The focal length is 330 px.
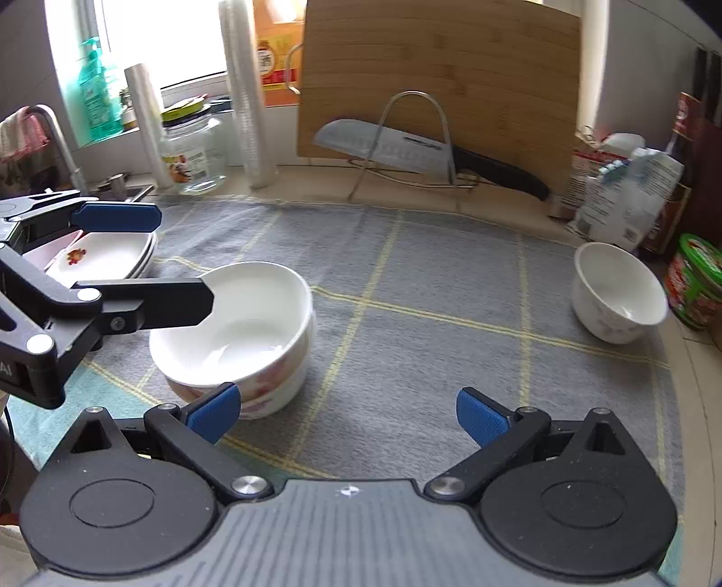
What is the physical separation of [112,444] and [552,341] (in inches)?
11.76

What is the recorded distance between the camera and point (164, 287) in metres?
0.096

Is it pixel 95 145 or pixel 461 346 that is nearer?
pixel 461 346

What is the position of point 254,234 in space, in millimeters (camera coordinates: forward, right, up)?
(376, -111, 87)

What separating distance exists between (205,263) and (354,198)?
0.203 metres

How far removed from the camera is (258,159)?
0.438 meters

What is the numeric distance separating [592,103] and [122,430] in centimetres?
57.1

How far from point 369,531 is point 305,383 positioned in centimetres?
20.1

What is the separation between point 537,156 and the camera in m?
0.317

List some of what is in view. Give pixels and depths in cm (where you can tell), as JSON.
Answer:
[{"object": "tap", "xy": [65, 146]}, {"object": "grey checked mat", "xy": [429, 316], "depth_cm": 27.8}, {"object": "single small white bowl", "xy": [618, 294], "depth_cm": 26.0}, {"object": "glass jar", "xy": [194, 154]}]

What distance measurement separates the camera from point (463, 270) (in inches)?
12.37

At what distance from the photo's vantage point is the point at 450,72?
0.991 feet

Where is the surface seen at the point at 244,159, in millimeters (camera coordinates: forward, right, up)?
(442, -154, 219)

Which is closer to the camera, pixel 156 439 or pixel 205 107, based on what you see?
pixel 156 439

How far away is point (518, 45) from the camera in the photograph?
258mm

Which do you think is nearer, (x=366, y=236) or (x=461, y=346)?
(x=461, y=346)

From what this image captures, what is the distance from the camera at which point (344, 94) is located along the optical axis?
1.143 ft

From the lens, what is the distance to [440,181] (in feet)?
1.264
